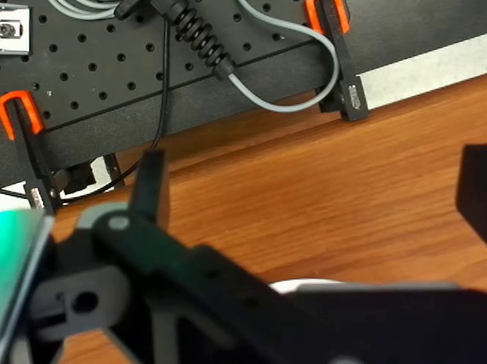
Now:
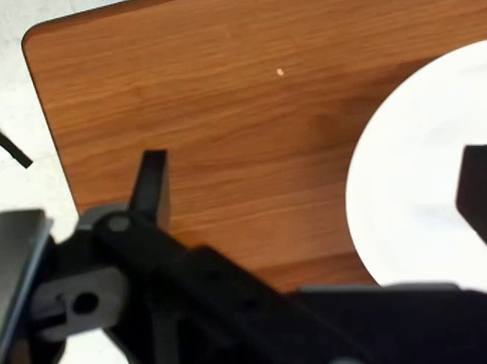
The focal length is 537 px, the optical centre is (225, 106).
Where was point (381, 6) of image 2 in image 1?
[195, 232]
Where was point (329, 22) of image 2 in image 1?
hidden
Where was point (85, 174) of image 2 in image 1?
out of view
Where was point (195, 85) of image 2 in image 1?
hidden
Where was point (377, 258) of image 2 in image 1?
out of view
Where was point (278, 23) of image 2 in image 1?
hidden
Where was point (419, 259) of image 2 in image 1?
out of view
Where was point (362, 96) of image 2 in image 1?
hidden
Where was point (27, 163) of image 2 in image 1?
out of view
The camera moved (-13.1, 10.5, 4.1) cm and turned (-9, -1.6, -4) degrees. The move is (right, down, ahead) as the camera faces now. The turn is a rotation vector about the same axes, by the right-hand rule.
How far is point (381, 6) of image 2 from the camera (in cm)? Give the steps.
In image 1: (195, 232)
Lens distortion: small
Corrected for the turn = (195, 232) rotated by (9, 1.6, 4) degrees = (205, 144)
Parallax in x = 205 − 381 = -176 px
Pixels from centre = 205 − 225 = -20 px
Depth = (focal length × move right − pixels from centre × move ahead) ÷ parallax = (537 × (-13.1) − (-20) × 4.1) ÷ (-176) = (-7034.7 − (-82)) ÷ (-176) = -6952.7 ÷ (-176) = 39.5 cm
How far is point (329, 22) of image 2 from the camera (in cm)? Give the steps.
In image 1: hidden, so can't triangulate
Depth ≈ 40.1 cm
